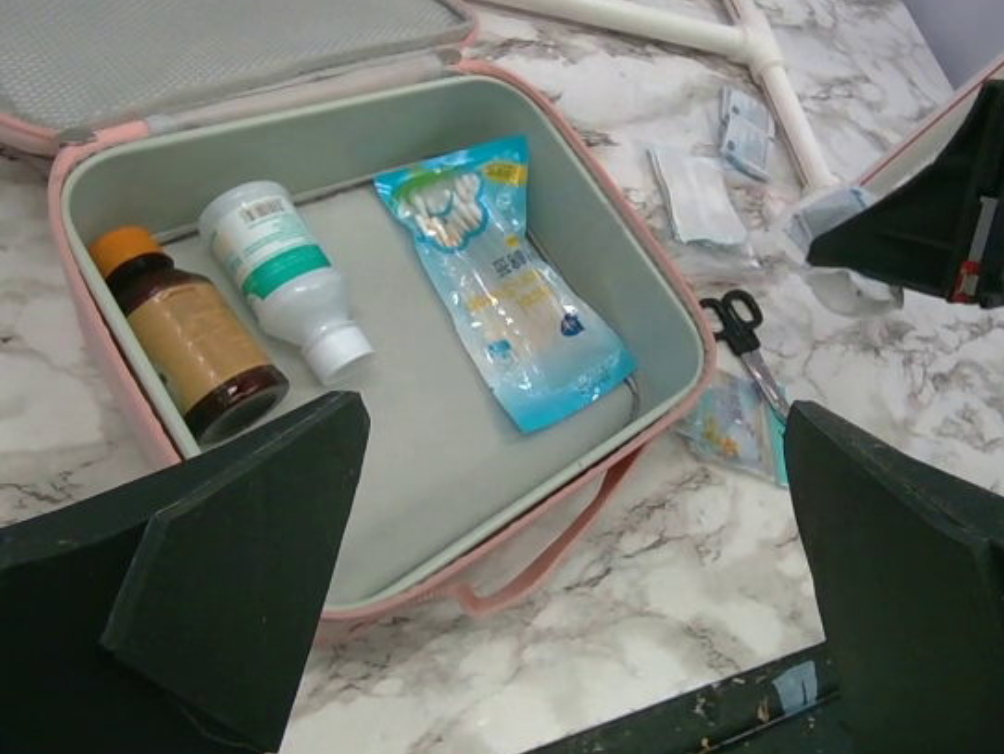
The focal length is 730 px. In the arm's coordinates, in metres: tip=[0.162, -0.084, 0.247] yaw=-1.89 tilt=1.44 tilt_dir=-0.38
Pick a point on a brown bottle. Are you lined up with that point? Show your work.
Brown bottle: pixel (186, 336)
Spot straight below the gripper: (392, 581)
Error right in the image ≈ -0.096 m
Error up in the image ≈ 0.095 m
Image right, in the arm's axes = (cos(yaw), sin(yaw)) = (cos(-1.89), sin(-1.89)) = (-0.314, -0.949)
Image up, in the arm's axes = (-sin(yaw), cos(yaw)) = (0.949, -0.314)
Move = error right × image right + error up × image up = -0.096 × (-0.314, -0.949) + 0.095 × (0.949, -0.314) = (0.120, 0.061) m
New position = tip + move = (0.162, -0.084) + (0.120, 0.061) = (0.282, -0.023) m
Distance to move = √(0.120² + 0.061²) = 0.135 m
Lined up (within 0.02 m)? 0.135 ≥ 0.02, so no
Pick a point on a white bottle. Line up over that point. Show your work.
White bottle: pixel (282, 276)
Spot straight below the gripper: (392, 581)
Error right in the image ≈ -0.067 m
Error up in the image ≈ 0.135 m
Image right, in the arm's axes = (cos(yaw), sin(yaw)) = (cos(-1.89), sin(-1.89)) = (-0.314, -0.949)
Image up, in the arm's axes = (-sin(yaw), cos(yaw)) = (0.949, -0.314)
Move = error right × image right + error up × image up = -0.067 × (-0.314, -0.949) + 0.135 × (0.949, -0.314) = (0.149, 0.021) m
New position = tip + move = (0.162, -0.084) + (0.149, 0.021) = (0.311, -0.063) m
Distance to move = √(0.149² + 0.021²) = 0.150 m
Lined up already (within 0.02 m)? 0.150 ≥ 0.02, so no
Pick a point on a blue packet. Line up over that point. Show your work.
Blue packet: pixel (502, 288)
Spot straight below the gripper: (392, 581)
Error right in the image ≈ 0.048 m
Error up in the image ≈ 0.180 m
Image right, in the arm's axes = (cos(yaw), sin(yaw)) = (cos(-1.89), sin(-1.89)) = (-0.314, -0.949)
Image up, in the arm's axes = (-sin(yaw), cos(yaw)) = (0.949, -0.314)
Move = error right × image right + error up × image up = 0.048 × (-0.314, -0.949) + 0.180 × (0.949, -0.314) = (0.156, -0.102) m
New position = tip + move = (0.162, -0.084) + (0.156, -0.102) = (0.318, -0.186) m
Distance to move = √(0.156² + (-0.102)²) = 0.186 m
Lined up already (within 0.02 m)? 0.186 ≥ 0.02, so no
